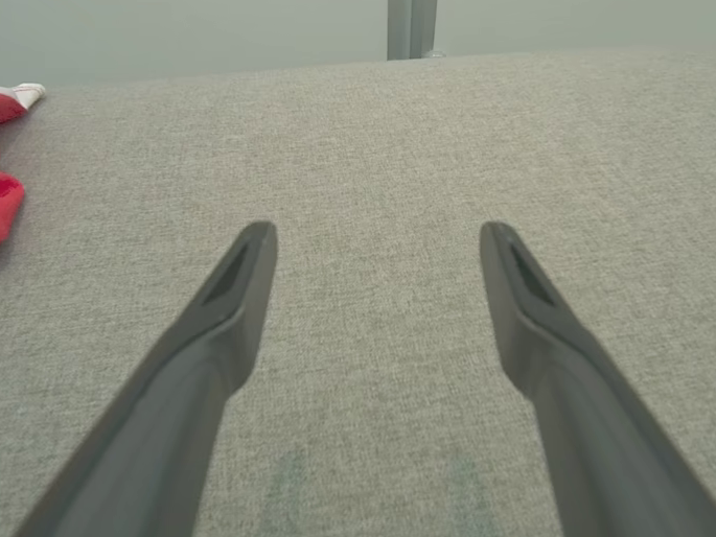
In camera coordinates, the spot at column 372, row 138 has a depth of 10.3 in.
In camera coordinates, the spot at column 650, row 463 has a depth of 2.5 in.
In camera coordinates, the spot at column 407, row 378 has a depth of 6.6 in.
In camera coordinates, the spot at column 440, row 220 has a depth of 8.6 in.
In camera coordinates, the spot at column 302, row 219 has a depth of 8.6 in.
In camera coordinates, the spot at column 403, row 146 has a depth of 10.1 in.
